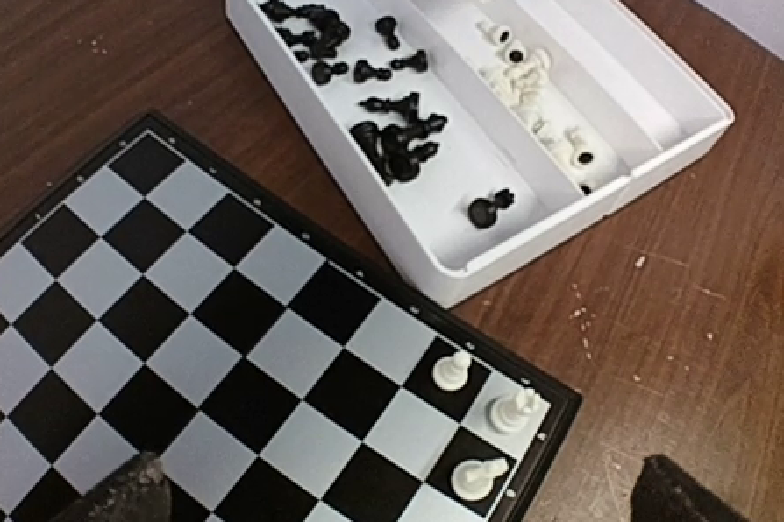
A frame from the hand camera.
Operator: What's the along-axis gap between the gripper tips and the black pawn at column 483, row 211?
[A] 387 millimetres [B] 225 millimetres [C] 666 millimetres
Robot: B
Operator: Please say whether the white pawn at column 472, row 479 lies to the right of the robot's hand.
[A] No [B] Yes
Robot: B
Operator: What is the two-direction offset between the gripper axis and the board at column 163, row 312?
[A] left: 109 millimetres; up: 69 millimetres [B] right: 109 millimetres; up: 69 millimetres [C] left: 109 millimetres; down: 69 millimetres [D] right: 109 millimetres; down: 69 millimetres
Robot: C
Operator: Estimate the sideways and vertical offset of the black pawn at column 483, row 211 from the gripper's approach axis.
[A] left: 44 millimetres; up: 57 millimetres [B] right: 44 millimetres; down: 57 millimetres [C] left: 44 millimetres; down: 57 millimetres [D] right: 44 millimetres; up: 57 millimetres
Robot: B
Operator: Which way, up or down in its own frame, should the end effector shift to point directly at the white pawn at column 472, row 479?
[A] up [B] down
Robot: B
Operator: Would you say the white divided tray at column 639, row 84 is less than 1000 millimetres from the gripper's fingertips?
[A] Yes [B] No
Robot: A
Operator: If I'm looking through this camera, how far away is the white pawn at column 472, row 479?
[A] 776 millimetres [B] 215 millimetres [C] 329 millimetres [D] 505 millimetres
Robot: B
